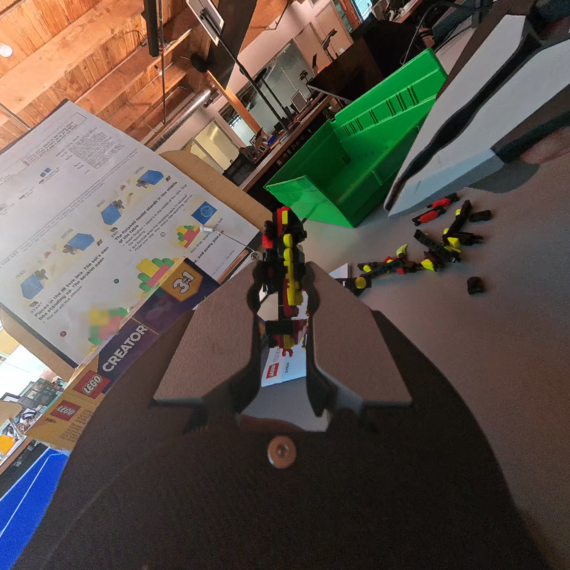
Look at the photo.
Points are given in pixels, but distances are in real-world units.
The vector from pixel [563, 532] to pixel [517, 27] has a length of 21.2 centimeters.
Seen from the camera, pixel [563, 532] lies at a depth of 8.6 centimeters.
The depth of pixel [74, 554] is 3.8 centimeters.
In the depth comparison of pixel [517, 27] and pixel [56, 391], the closer one is pixel [517, 27].
Pixel [128, 364] appears at a camera distance of 22.7 centimeters.
